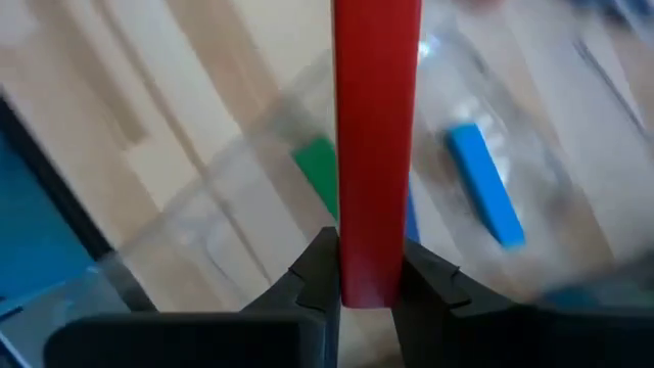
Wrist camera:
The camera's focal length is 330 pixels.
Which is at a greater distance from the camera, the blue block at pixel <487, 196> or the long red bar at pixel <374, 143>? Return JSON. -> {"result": "blue block"}
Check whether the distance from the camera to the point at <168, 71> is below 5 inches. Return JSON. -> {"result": false}
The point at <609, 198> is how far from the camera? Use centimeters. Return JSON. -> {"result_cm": 20.8}
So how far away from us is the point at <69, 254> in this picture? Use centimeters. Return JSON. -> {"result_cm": 26.3}
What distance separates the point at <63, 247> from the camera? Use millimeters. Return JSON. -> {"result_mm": 262}
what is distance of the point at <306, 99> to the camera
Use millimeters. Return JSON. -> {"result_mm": 215}
